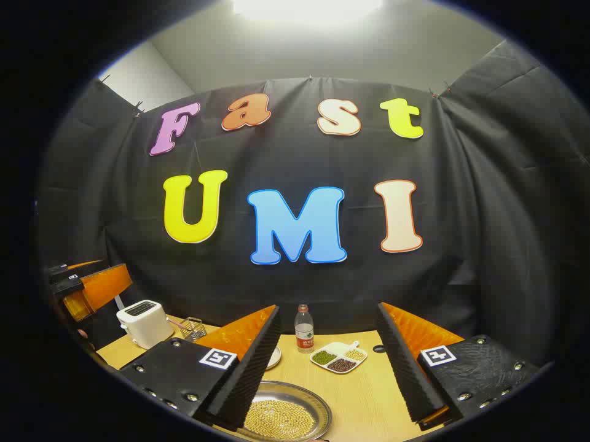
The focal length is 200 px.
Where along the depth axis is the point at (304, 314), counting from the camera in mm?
559
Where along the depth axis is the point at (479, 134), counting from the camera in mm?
479
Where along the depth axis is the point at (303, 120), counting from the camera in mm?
700
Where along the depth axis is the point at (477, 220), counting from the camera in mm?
534
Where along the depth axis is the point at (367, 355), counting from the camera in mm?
461
